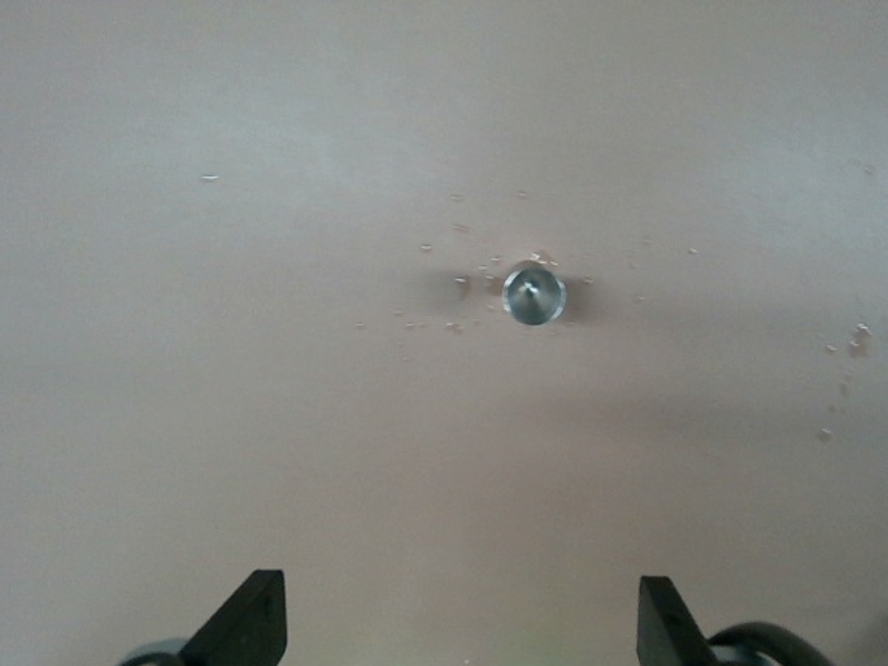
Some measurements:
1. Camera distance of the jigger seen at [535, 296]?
I'd estimate 0.489 metres.
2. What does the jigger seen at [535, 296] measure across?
I'd say 0.055 metres.
